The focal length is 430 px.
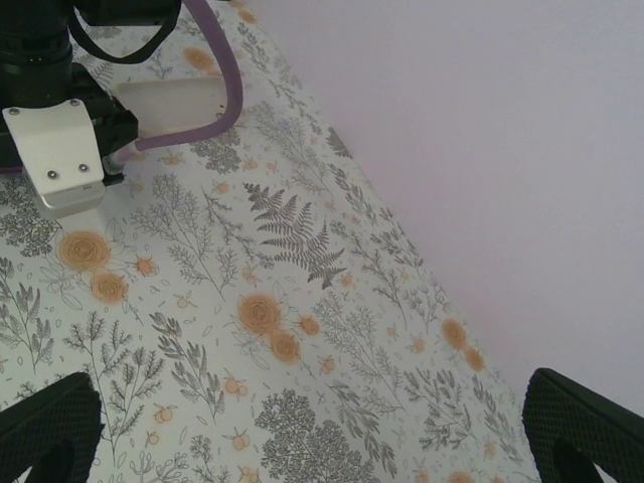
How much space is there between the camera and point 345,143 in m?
0.641

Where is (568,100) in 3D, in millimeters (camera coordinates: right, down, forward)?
(237, -136, 422)

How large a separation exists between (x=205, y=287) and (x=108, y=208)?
0.394 feet

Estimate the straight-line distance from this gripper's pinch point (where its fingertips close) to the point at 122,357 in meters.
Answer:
0.309

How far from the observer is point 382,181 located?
0.613 metres

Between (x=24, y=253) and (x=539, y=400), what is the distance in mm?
394

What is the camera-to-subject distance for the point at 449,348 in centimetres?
53.7

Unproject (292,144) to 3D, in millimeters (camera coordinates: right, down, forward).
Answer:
(-41, -131, 582)

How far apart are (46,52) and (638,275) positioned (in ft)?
1.736

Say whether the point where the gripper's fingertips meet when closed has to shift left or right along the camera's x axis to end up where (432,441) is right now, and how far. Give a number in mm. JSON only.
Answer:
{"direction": "right", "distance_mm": 118}

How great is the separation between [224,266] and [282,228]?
0.091m

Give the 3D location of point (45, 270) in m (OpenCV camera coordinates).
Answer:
(-0.232, 0.024, 0.352)

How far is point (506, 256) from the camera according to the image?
0.513 meters

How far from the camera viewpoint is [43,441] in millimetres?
75

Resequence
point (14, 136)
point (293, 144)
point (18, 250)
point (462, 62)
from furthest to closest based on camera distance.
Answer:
point (293, 144) > point (462, 62) > point (18, 250) > point (14, 136)

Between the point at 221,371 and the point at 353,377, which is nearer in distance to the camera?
the point at 221,371

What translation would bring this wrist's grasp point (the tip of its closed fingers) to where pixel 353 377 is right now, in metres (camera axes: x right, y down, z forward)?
(0.034, 0.107, 0.355)

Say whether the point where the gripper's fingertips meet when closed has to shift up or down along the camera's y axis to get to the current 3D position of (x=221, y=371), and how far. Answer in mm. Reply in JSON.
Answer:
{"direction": "down", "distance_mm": 83}

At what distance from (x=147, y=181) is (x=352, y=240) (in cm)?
25.2

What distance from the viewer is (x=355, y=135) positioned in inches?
24.52

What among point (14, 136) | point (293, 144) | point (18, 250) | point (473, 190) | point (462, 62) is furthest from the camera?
point (293, 144)

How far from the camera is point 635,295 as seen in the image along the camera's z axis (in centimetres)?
42.9

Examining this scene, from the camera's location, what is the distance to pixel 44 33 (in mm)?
264

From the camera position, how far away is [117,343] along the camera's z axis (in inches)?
13.89

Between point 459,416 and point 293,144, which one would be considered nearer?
point 459,416

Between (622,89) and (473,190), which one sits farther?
(473,190)

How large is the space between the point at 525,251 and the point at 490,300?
0.082 meters
